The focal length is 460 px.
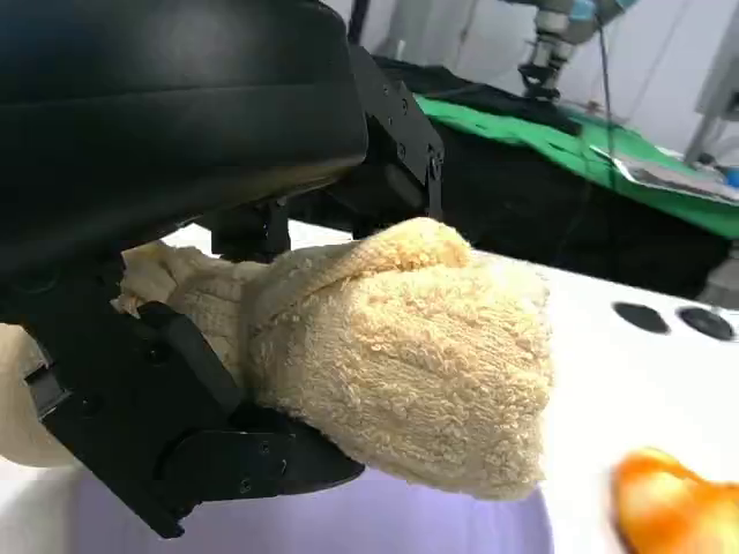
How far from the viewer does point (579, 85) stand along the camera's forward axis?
1484mm

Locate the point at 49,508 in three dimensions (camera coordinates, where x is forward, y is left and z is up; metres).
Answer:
(0.177, 0.129, -0.091)

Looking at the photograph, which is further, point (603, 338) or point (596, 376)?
point (603, 338)

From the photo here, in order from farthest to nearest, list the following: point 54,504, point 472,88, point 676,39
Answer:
1. point 676,39
2. point 472,88
3. point 54,504

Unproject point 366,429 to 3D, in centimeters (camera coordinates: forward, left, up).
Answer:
(8.8, 0.2, -2.9)

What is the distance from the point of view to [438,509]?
0.215 metres

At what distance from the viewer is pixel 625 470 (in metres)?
0.246

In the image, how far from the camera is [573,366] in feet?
1.168

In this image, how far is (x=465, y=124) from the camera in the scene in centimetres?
71.1

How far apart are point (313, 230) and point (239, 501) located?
311mm

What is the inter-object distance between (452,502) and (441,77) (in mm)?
1097

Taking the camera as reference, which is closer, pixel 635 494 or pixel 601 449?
pixel 635 494

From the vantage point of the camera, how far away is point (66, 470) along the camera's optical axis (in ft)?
0.630

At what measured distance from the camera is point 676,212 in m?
0.713

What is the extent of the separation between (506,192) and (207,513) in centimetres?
66.4

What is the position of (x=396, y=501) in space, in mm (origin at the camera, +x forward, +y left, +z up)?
(214, -10, -106)

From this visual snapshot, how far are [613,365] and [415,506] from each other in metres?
0.240

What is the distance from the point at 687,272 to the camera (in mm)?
753

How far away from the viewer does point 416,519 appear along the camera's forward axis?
208 mm

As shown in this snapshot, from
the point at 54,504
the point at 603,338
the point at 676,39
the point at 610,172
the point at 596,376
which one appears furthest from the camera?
the point at 676,39

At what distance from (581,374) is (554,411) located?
0.062 meters

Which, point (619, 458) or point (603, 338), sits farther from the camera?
point (603, 338)

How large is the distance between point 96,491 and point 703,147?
4.549ft
